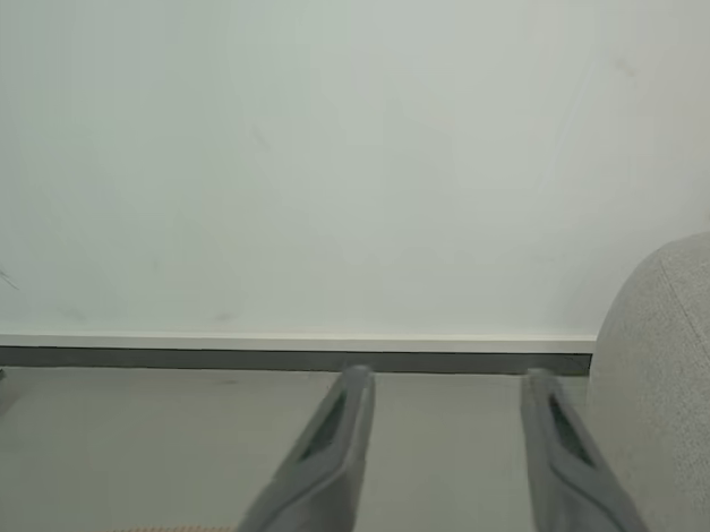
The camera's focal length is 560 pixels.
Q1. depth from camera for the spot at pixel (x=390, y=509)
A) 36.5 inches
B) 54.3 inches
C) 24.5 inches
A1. C) 24.5 inches

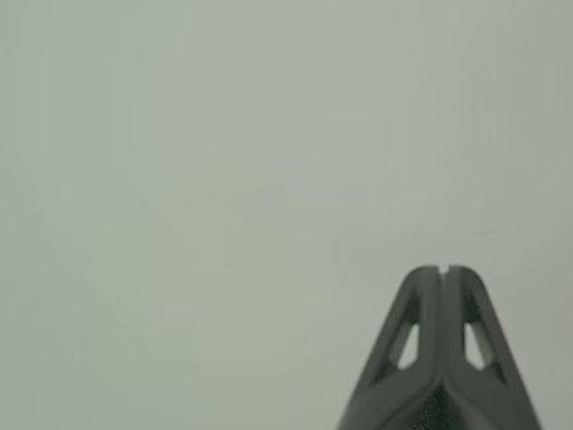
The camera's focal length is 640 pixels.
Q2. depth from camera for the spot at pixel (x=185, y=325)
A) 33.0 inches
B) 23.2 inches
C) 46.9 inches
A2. A) 33.0 inches

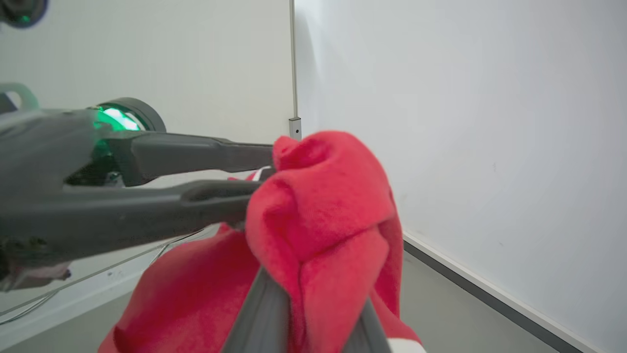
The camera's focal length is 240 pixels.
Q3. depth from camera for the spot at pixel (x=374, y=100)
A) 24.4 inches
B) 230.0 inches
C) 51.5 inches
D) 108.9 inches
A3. A) 24.4 inches

